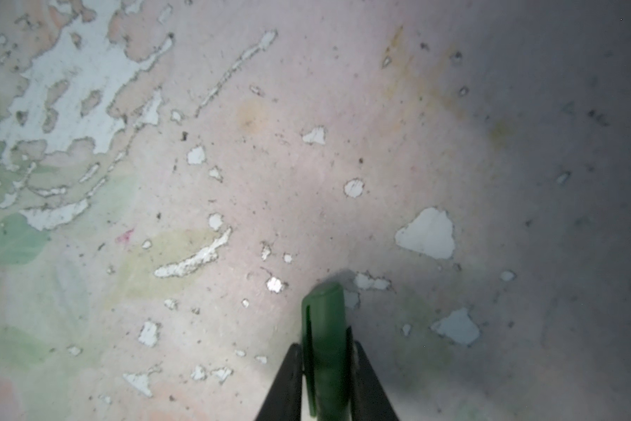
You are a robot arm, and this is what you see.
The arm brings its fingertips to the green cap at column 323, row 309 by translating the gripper 0.00 m right, 0.02 m up and 0.00 m forward.
